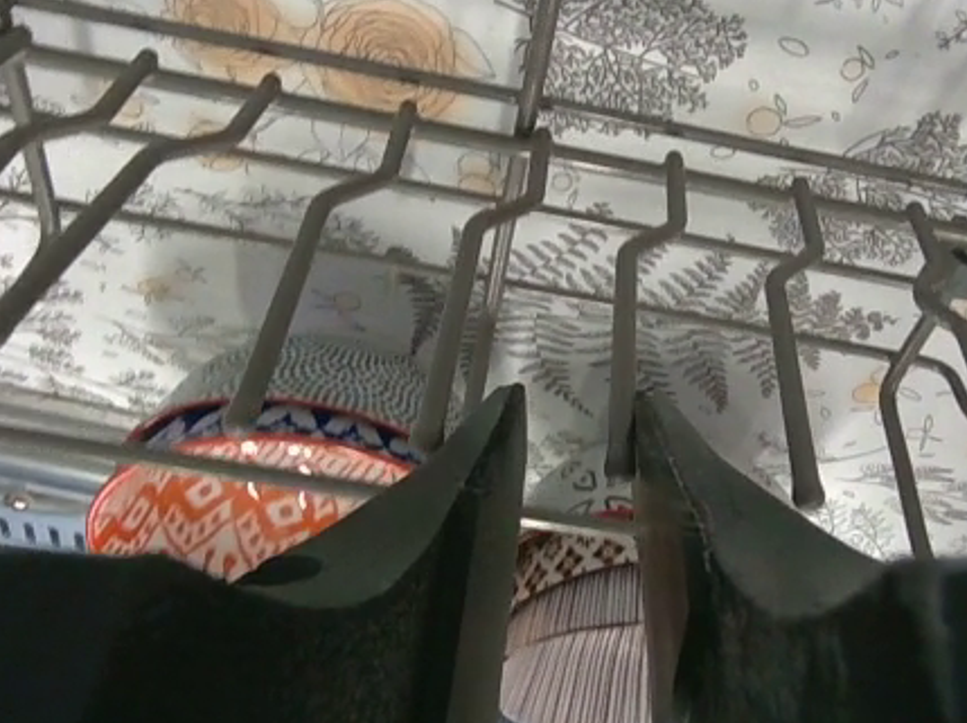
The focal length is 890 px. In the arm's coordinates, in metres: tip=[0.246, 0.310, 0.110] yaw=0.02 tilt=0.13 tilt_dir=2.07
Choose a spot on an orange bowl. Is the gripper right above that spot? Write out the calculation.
Orange bowl: at (224, 525)
Spot straight below the gripper: (610, 73)
Error right in the image ~ -0.125 m
Error up in the image ~ -0.147 m
Image right, in the arm's axes = (cos(yaw), sin(yaw)) = (cos(0.02), sin(0.02)) = (1.000, 0.020)
Image up, in the arm's axes = (-sin(yaw), cos(yaw)) = (-0.020, 1.000)
Move = error right * image right + error up * image up = -0.125 * (1.000, 0.020) + (-0.147) * (-0.020, 1.000) = (-0.122, -0.149) m
Target = tip + move = (0.246, 0.310) + (-0.122, -0.149) = (0.124, 0.161) m
Distance to move = sqrt((-0.122)**2 + (-0.149)**2) = 0.193 m
Lined up (within 0.02 m)? 0.193 >= 0.02, so no
